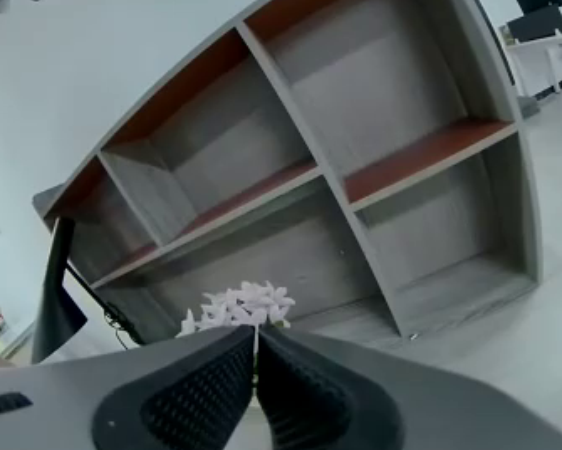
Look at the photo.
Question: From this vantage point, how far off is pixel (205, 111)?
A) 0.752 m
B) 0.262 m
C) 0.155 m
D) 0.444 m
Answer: D

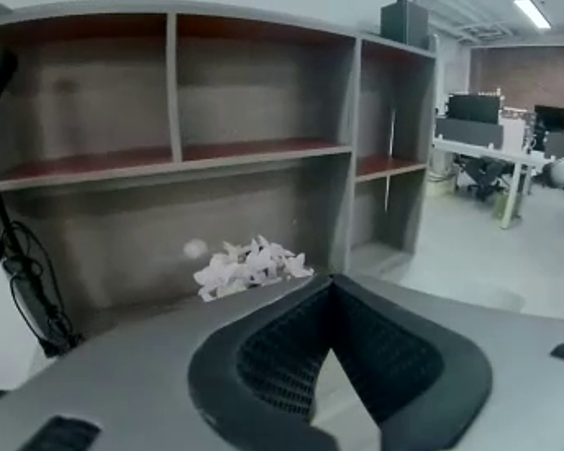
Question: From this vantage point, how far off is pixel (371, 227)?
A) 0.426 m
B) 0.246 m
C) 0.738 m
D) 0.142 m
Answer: C

